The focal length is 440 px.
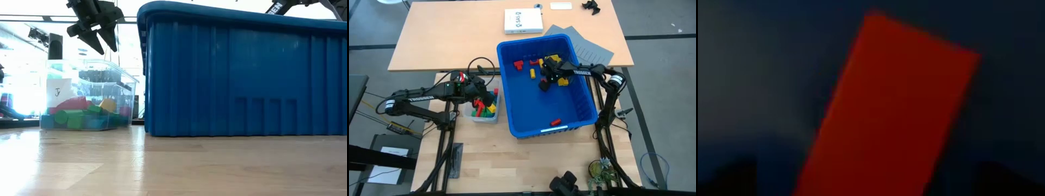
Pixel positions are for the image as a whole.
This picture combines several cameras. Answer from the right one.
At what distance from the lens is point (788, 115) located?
12.2cm

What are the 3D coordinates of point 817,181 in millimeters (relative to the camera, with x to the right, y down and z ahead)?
(-12, 19, 95)

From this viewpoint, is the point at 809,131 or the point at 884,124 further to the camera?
the point at 809,131

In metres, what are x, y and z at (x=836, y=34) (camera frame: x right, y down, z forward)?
(-0.010, -0.018, 0.120)

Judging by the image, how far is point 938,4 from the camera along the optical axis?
0.121m

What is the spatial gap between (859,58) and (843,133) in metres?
0.017

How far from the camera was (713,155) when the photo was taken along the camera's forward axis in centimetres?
11.9

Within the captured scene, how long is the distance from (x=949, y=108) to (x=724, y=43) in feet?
0.221

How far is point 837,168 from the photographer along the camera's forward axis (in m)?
0.095

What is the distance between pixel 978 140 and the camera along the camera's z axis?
122mm

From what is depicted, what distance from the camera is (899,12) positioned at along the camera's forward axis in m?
0.122

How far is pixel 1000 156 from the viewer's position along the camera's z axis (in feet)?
0.401

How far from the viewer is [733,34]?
0.122 metres

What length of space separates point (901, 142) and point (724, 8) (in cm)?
6.5

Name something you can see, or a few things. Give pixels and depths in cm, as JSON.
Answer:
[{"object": "red block", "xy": [882, 145], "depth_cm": 9.6}]

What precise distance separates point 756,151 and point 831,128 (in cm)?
3.6

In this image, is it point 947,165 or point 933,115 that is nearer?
point 933,115

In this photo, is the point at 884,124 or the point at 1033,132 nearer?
the point at 884,124
